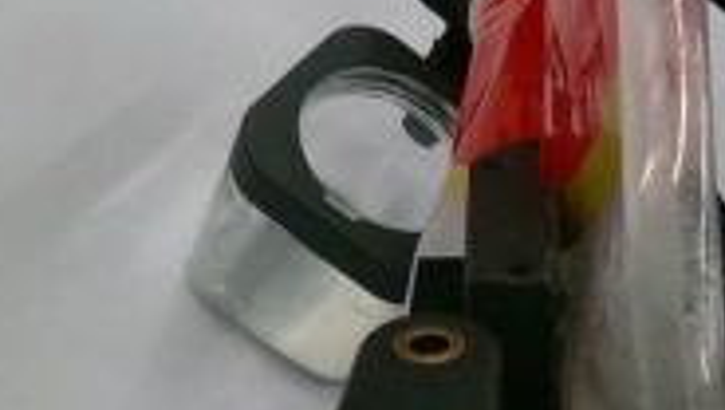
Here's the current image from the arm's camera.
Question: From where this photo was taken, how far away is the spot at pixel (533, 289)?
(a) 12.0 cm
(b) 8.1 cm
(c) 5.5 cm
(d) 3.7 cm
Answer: b

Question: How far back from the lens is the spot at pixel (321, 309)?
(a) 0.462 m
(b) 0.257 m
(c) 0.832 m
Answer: b

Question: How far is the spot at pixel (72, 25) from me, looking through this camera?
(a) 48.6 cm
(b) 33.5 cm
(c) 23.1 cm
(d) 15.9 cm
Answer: b

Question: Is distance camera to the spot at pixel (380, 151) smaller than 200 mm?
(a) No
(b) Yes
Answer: a

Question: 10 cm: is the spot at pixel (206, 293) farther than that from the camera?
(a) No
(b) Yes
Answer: b

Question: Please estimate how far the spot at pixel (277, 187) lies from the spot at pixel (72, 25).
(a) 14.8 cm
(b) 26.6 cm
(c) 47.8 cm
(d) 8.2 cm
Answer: a

